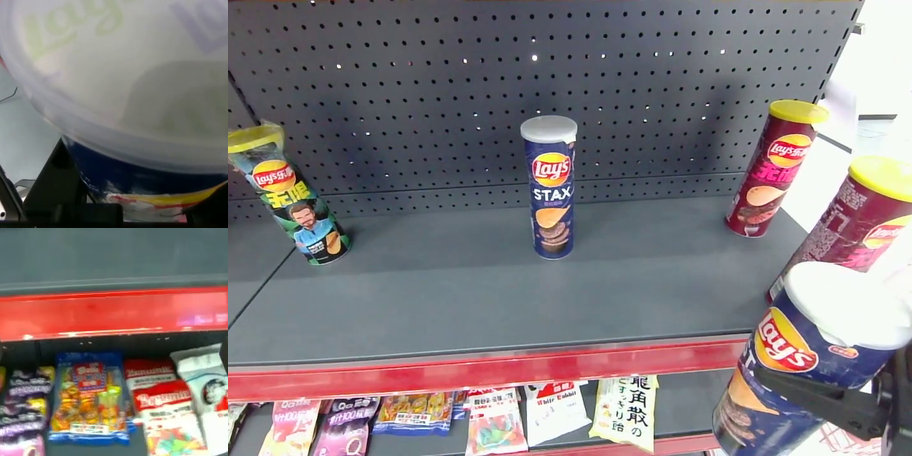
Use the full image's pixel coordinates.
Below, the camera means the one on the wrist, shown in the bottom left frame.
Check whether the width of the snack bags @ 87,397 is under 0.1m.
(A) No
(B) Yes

A

